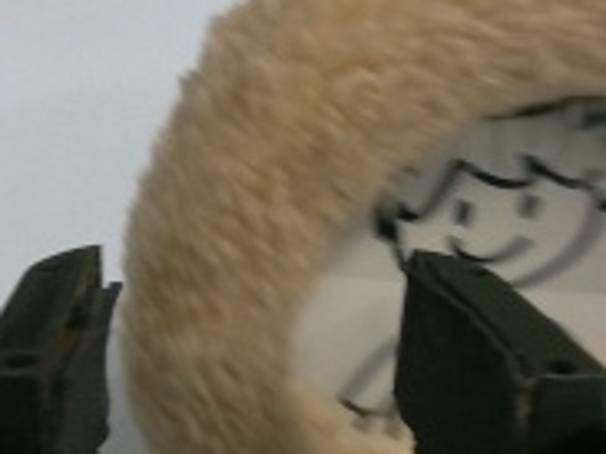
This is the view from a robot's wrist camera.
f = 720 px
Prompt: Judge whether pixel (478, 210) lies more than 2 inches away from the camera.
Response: yes

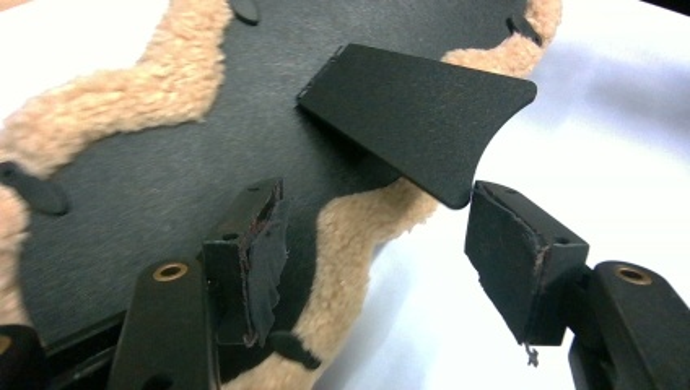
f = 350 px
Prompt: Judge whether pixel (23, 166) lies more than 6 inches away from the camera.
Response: no

